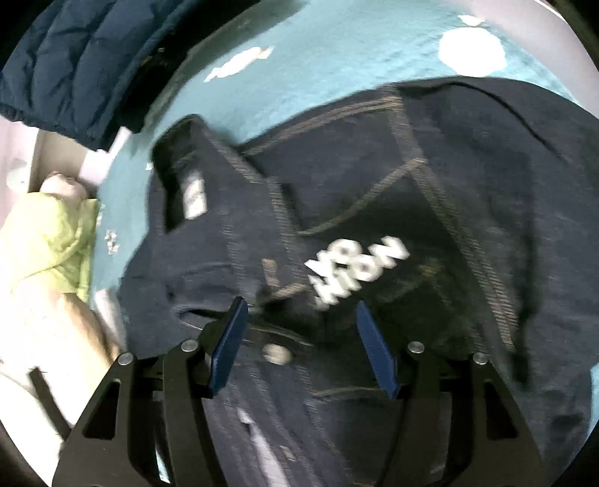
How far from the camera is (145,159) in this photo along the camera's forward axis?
464mm

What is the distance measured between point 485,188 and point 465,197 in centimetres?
1.6

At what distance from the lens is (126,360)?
6.1cm

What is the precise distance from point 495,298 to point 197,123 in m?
0.30

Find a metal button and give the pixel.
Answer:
(277, 354)

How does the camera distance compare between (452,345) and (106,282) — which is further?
(106,282)

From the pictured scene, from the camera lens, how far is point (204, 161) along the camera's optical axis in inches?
8.05

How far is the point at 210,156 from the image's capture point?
198 millimetres

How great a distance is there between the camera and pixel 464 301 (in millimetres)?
104

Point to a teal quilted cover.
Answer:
(330,71)

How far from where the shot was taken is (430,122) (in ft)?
0.45

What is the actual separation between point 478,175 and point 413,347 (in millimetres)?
111

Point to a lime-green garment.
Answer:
[49,240]

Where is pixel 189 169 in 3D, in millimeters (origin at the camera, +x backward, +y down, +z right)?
(-277, -103, -148)

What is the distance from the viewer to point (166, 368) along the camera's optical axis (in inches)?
2.47

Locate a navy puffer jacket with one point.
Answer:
(86, 56)

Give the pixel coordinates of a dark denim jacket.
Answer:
(431, 210)

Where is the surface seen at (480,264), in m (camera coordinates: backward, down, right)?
(-0.100, 0.010, 0.102)

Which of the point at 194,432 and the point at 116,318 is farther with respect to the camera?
the point at 116,318

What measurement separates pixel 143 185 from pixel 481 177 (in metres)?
0.58

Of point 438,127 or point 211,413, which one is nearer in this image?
point 438,127

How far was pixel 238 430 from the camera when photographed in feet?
0.61
